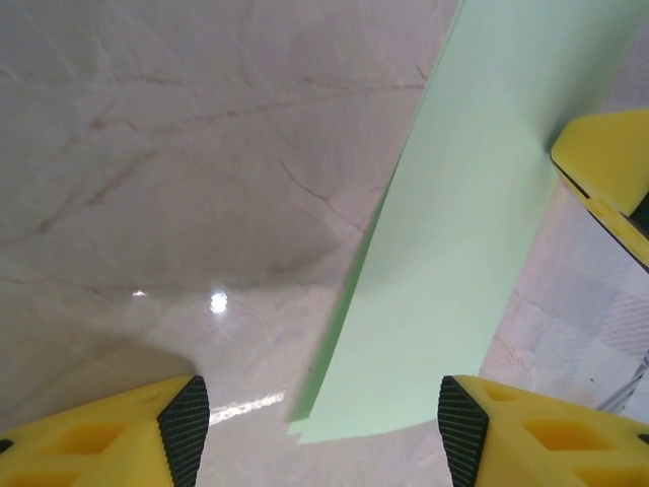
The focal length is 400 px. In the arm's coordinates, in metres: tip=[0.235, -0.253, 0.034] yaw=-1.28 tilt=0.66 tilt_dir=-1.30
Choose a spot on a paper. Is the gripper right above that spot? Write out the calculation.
Paper: at (457, 253)
Going straight down, the gripper lands at: (279, 352)
Error right in the image ≈ 0.072 m
Error up in the image ≈ 0.008 m
Image right, in the arm's axes = (cos(yaw), sin(yaw)) = (cos(-1.28), sin(-1.28)) = (0.287, -0.958)
Image up, in the arm's axes = (-sin(yaw), cos(yaw)) = (0.958, 0.287)
Move = error right × image right + error up × image up = 0.072 × (0.287, -0.958) + 0.008 × (0.958, 0.287) = (0.028, -0.067) m
New position = tip + move = (0.235, -0.253) + (0.028, -0.067) = (0.263, -0.320) m
Distance to move = √(0.028² + (-0.067)²) = 0.073 m
Lined up (within 0.02 m)? 0.073 ≥ 0.02, so no
